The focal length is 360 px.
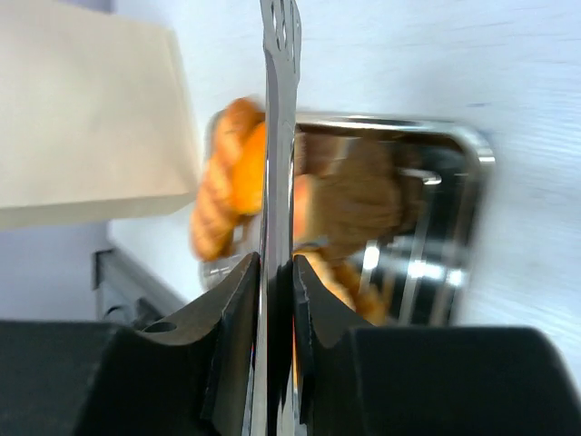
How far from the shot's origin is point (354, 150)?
0.29m

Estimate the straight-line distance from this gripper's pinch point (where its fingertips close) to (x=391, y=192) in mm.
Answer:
170

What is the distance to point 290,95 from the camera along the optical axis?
5.81 inches

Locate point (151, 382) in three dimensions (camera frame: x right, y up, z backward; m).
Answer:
(-0.016, -0.018, -0.041)

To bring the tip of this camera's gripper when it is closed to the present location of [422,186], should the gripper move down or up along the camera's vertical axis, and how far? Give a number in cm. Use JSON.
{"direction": "up", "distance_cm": 4.7}

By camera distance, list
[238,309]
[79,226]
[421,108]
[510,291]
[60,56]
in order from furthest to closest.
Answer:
1. [79,226]
2. [60,56]
3. [421,108]
4. [510,291]
5. [238,309]

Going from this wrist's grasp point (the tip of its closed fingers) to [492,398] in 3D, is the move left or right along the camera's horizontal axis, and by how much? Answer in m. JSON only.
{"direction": "right", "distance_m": 0.024}

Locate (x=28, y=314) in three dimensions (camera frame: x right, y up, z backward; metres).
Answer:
(-0.569, -0.198, -0.762)

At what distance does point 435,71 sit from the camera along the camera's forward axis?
0.28 m

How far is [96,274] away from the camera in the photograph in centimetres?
85.4

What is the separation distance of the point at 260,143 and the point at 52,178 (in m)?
0.23

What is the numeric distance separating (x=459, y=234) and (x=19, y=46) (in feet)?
1.63

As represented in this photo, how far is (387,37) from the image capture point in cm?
30.6

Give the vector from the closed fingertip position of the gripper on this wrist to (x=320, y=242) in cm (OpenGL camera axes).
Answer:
(3.4, -0.1, -17.7)

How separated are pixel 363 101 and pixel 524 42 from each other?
0.420 feet

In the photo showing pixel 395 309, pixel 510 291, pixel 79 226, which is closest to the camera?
pixel 510 291

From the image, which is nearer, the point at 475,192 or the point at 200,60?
the point at 475,192

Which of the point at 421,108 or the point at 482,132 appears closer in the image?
the point at 482,132

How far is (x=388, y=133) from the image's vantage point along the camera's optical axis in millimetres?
302

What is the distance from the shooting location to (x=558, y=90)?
0.757 ft

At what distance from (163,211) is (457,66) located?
447 millimetres

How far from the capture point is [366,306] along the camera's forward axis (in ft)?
1.14

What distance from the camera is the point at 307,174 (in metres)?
0.35

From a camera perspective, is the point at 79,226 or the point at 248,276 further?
the point at 79,226

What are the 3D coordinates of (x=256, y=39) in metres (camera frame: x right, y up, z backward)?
(-0.040, 0.216, -0.415)

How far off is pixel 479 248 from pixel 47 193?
1.383 feet

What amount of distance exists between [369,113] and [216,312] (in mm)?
283
